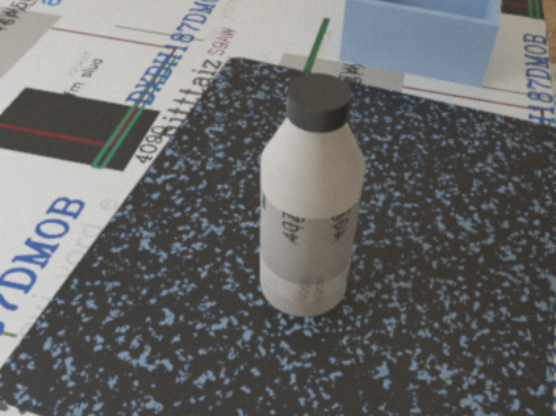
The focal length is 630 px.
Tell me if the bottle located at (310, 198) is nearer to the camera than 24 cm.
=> no
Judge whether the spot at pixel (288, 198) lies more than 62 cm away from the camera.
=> no
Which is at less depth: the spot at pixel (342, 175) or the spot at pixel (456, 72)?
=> the spot at pixel (342, 175)
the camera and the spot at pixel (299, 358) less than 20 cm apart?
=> no
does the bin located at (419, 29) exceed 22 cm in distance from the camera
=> yes
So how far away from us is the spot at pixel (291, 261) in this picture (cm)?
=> roughly 34.2 cm
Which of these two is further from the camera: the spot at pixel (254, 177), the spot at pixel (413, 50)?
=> the spot at pixel (413, 50)
